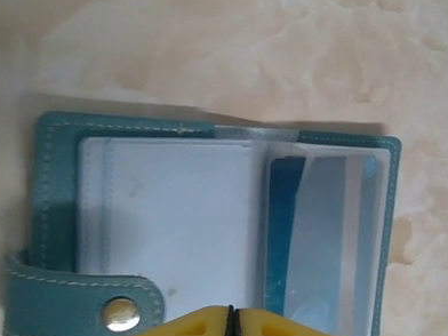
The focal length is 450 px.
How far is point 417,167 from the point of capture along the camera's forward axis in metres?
0.232

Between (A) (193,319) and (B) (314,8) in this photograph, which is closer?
(A) (193,319)

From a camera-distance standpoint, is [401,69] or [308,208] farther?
[401,69]

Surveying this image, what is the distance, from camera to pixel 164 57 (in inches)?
5.94

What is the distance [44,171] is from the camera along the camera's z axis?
0.422ft

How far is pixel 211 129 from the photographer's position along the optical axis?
155 millimetres

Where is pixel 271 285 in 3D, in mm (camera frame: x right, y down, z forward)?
(18, 45, 173)

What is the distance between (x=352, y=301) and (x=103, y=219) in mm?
117

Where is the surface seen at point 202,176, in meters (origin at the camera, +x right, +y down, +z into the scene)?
(-0.007, 0.003, 0.152)

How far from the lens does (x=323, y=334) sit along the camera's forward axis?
0.077m

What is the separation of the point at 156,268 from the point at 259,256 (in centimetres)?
4.1

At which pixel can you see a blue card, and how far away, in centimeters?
(313, 230), 17.9 centimeters

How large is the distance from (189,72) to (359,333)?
136 millimetres

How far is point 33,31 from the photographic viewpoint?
129mm

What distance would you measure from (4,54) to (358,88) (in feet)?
0.473

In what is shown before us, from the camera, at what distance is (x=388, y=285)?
0.756 feet

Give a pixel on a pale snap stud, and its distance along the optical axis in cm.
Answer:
(120, 314), 12.0 cm

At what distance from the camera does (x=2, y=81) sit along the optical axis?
0.414 feet

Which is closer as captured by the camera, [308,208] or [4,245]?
[4,245]
